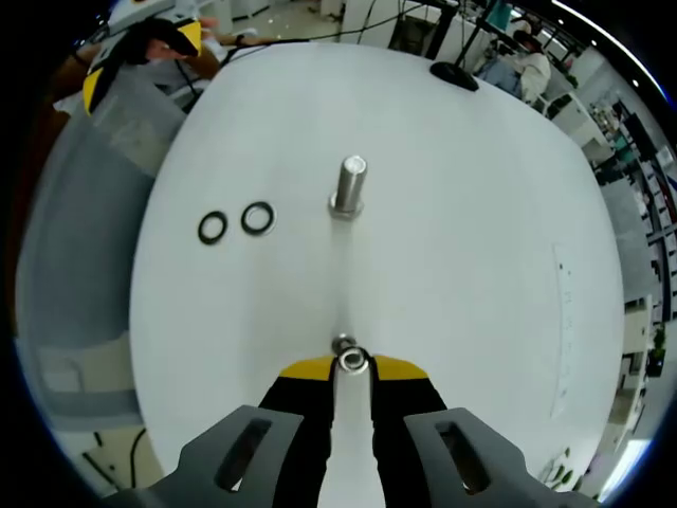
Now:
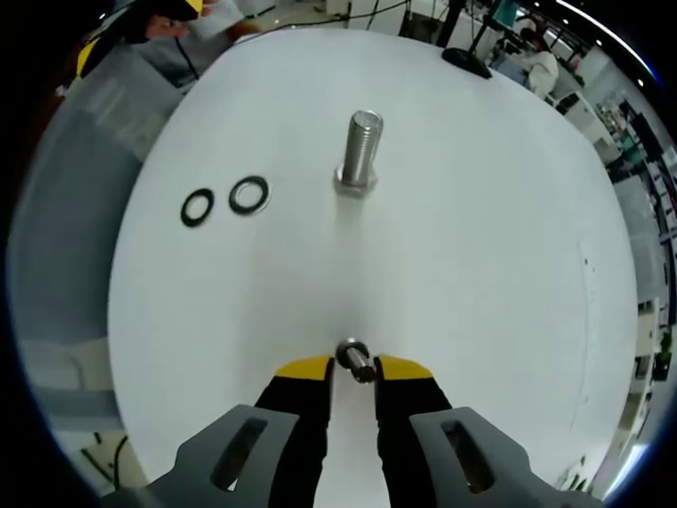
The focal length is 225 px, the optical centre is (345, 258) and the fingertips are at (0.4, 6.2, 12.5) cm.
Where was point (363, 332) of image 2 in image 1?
[356, 335]
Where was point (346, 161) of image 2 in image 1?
[338, 193]
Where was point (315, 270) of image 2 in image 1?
[315, 283]
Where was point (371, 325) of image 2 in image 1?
[363, 329]
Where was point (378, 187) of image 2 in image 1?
[364, 211]
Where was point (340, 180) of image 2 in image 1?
[333, 207]
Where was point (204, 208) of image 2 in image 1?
[219, 229]
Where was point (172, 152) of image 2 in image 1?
[181, 173]
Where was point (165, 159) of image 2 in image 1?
[174, 181]
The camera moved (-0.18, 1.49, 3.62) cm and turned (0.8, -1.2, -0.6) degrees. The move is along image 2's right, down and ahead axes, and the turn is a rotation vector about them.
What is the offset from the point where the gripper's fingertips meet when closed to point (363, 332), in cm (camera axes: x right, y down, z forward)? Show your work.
Same point in image 1: (356, 335)
Lens distortion: small
Without the rotation = (356, 335) rotated by (-0.8, 1.2, 0.6) degrees = (360, 339)
Disparity in y = 339 - 332 = 7 px, too small to triangulate
Depth by eye ≈ 14.1 cm
Right of the camera ≈ 1.2 cm
Down from the camera ≈ 4.9 cm
Offset = (right, down, depth) - fingertips = (1.2, 4.9, 14.1) - (0.4, 6.2, 12.5) = (0.8, -1.3, 1.6) cm
Between the fingers? no
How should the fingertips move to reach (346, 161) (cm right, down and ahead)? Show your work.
Same point in image 1: (338, 193)
Lens distortion: too large to triangulate
Depth by eye ≈ 14.1 cm
Right of the camera ≈ 0.0 cm
Down from the camera ≈ -6.5 cm
Offset = (right, down, depth) - fingertips = (0.0, -6.5, 14.1) - (0.4, 6.2, 12.5) = (-0.4, -12.7, 1.6) cm
Between the fingers? no
